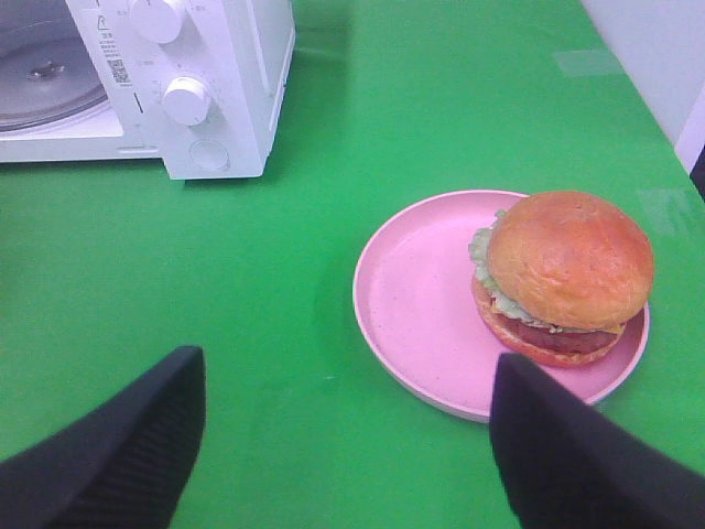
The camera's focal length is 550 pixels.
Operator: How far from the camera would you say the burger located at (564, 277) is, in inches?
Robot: 13.2 inches
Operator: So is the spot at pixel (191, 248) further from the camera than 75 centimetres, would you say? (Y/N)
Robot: N
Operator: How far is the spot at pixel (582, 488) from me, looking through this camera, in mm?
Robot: 86 millimetres
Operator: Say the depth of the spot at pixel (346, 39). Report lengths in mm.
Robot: 736 millimetres
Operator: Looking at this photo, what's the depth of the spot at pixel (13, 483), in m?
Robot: 0.064 metres
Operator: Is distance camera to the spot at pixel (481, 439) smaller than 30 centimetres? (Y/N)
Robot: N
